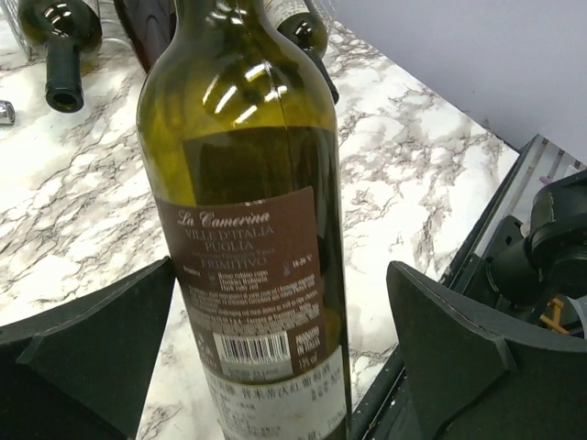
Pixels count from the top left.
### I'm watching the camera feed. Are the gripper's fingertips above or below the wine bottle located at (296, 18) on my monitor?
In the picture, the gripper's fingertips are below the wine bottle located at (296, 18).

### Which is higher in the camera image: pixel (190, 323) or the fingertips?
In the camera image, the fingertips appear higher than pixel (190, 323).

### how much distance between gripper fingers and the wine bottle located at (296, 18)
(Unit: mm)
I'd put it at 404 millimeters.

